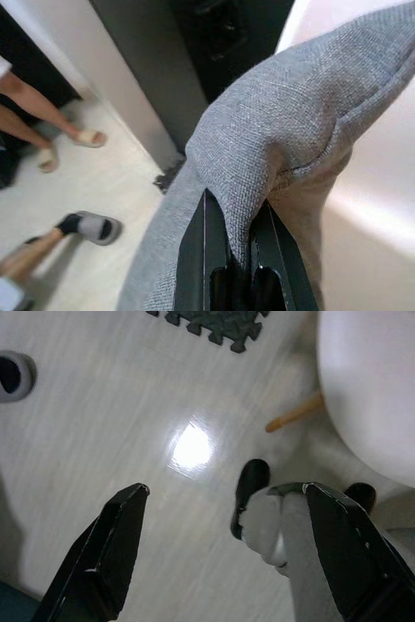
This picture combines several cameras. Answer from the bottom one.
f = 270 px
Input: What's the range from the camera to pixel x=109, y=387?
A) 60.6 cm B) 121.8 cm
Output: A)
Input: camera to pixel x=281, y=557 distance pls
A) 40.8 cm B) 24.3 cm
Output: B)
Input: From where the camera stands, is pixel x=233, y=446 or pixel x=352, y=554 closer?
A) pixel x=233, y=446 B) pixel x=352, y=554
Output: B)
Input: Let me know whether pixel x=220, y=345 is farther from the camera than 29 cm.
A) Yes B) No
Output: A)
